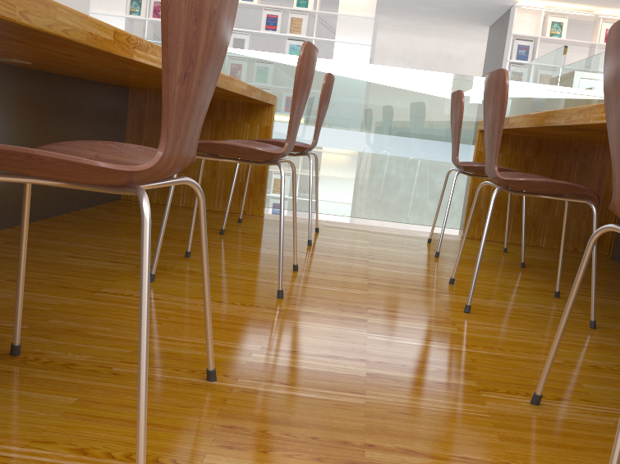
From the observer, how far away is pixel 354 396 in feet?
4.28

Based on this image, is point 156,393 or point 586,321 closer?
point 156,393

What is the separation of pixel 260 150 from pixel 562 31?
830 cm

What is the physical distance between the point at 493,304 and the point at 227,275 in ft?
2.68

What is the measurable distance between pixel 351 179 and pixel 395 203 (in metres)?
0.27

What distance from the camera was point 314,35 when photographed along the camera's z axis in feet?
31.0

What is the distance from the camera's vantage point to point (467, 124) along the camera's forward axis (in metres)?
3.75

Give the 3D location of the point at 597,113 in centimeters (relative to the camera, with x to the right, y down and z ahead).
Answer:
(70, -29, 175)

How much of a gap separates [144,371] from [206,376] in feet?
1.41

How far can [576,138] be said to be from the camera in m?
3.18

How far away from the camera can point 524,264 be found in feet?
9.83

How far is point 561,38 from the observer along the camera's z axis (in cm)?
912

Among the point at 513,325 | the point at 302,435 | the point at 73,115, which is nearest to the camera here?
the point at 302,435

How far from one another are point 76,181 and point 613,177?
32.8 inches

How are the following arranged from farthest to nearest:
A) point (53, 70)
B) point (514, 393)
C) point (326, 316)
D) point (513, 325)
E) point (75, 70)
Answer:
point (53, 70)
point (75, 70)
point (513, 325)
point (326, 316)
point (514, 393)

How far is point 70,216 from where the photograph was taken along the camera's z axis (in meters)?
3.01

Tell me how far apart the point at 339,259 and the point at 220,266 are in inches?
21.6

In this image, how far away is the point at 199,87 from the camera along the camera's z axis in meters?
1.03

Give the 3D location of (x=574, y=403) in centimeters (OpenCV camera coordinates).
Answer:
(51, 33, 139)

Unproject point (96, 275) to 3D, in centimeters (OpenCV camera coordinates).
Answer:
(-59, 12, 202)

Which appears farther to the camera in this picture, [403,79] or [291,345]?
[403,79]

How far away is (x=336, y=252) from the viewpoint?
2.85 meters

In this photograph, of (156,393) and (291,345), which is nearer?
(156,393)
